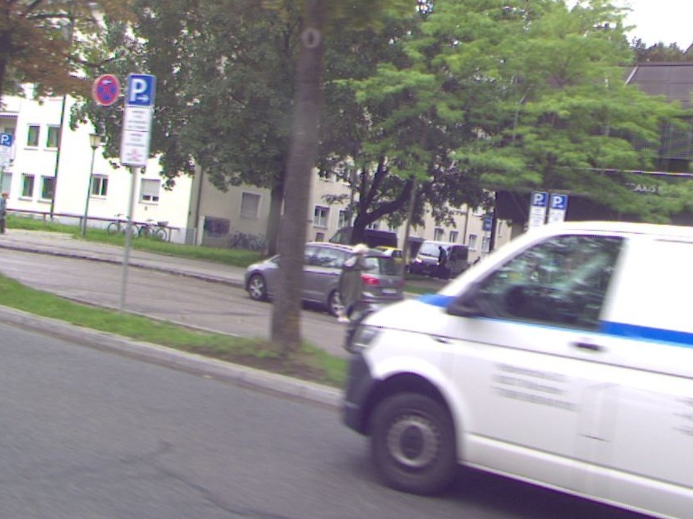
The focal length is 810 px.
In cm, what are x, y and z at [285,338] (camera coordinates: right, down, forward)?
(-70, 90, 976)

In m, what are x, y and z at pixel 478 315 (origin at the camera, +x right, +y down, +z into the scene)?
(0.85, 0.35, 5.15)

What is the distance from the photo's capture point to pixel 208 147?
2654 cm

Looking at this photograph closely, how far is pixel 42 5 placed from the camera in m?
14.7

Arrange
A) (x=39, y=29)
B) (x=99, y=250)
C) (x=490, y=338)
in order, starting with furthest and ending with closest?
(x=99, y=250)
(x=39, y=29)
(x=490, y=338)

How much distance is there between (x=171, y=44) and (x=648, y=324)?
1008 inches

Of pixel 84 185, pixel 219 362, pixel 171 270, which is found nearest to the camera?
pixel 219 362

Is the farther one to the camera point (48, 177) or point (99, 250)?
point (48, 177)

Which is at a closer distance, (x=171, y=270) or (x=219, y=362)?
(x=219, y=362)

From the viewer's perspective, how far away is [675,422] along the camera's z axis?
436 cm

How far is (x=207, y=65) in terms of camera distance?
1051 inches

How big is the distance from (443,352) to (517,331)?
1.80 feet

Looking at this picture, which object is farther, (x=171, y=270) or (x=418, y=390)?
(x=171, y=270)

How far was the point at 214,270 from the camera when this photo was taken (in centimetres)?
2629

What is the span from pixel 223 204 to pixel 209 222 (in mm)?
1705

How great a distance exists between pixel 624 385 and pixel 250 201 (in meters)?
43.0

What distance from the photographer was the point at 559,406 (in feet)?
15.7

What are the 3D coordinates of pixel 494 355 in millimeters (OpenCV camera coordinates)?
(939, 585, 5086)

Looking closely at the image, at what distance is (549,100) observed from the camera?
75.7 ft

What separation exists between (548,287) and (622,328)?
0.90 meters

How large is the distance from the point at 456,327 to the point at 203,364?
4.79 meters

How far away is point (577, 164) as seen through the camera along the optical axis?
2210cm

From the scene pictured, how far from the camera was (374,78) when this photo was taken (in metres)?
26.5
